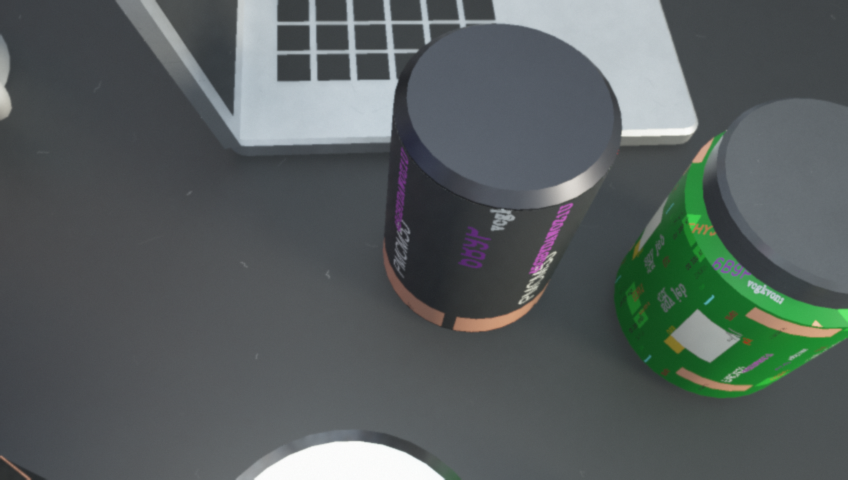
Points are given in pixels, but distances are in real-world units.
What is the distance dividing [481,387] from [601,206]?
4.22 inches

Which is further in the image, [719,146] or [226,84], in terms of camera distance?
[226,84]

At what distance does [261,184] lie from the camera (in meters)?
0.341

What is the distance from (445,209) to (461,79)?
0.042 metres

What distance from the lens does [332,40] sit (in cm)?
36.8

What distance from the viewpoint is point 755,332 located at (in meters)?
0.248

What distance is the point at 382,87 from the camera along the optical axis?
0.358 meters

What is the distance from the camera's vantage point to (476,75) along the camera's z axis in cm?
23.9

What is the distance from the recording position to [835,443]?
1.001 ft

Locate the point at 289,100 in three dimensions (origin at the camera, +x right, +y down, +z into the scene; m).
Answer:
(-0.063, -0.066, 0.350)

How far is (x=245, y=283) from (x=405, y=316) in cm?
7.0

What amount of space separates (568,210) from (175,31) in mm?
165

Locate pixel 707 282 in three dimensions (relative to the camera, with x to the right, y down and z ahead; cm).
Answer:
(9.4, 1.4, 24.8)

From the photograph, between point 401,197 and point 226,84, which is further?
point 226,84

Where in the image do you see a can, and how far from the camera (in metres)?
[492, 170], 0.222 metres

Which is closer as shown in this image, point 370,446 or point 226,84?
point 370,446

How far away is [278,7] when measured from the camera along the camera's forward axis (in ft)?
1.231

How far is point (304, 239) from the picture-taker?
0.330 meters
